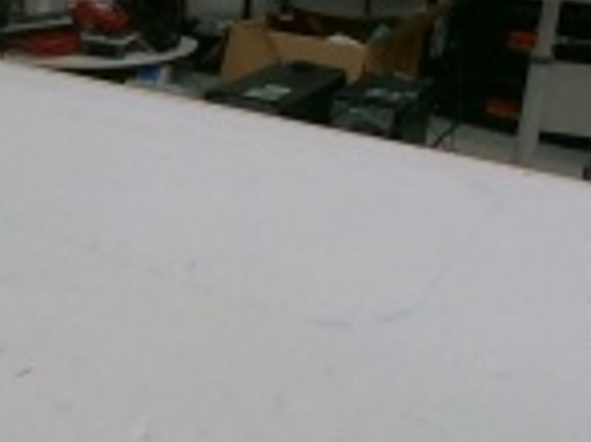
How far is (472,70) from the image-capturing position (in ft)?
9.466

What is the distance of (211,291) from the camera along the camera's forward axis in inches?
11.74

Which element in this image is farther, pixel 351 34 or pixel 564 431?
pixel 351 34

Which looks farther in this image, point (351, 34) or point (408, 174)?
point (351, 34)

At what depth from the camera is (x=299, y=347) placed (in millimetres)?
271

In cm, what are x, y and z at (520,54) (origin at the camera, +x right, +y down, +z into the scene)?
(67.9, -51.9, 281.0)

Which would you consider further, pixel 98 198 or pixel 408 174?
pixel 408 174

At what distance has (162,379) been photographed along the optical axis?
9.66 inches

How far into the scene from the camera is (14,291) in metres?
0.282

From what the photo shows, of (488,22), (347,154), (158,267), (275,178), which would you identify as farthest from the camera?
(488,22)

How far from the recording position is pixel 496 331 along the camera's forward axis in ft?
0.967

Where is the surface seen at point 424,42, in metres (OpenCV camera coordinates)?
(0.398, -0.572, 2.848)

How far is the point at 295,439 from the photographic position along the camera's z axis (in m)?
0.228

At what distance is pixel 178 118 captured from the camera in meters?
0.492

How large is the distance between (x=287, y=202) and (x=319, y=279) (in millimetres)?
73

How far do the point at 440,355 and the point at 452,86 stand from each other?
273.4 centimetres

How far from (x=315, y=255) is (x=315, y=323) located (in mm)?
52

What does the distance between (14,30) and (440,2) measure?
143.9 centimetres

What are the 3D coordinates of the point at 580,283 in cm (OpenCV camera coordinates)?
(9.9, 2.1, 33.4)

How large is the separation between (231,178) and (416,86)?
160.2cm

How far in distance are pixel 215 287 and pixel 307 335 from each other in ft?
0.130

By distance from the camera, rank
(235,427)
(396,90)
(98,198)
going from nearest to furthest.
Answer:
(235,427) → (98,198) → (396,90)

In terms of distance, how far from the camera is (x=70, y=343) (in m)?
0.257
